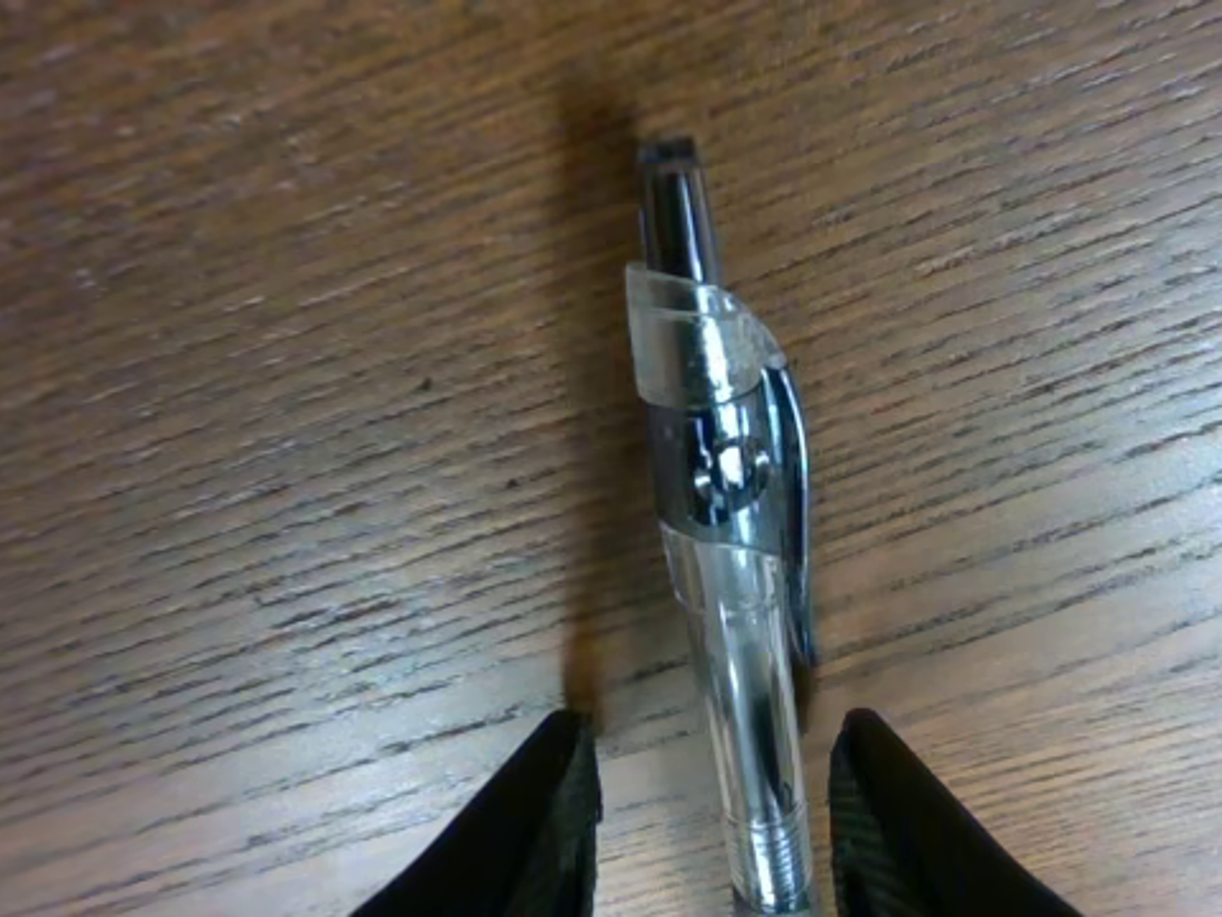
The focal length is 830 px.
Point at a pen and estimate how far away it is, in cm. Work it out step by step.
Location: (724, 513)
Endpoints: (663, 538), (809, 515)
Size in the image = √((809 - 663)² + (538 - 515)²) = 148 px
Real size ≈ 1.5 cm
Distance from the camera = focal length × real size / size in the image = 830 × 1.5 / 148 = 8.4 cm
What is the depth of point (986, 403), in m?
0.08
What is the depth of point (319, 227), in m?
0.07
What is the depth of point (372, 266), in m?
0.07
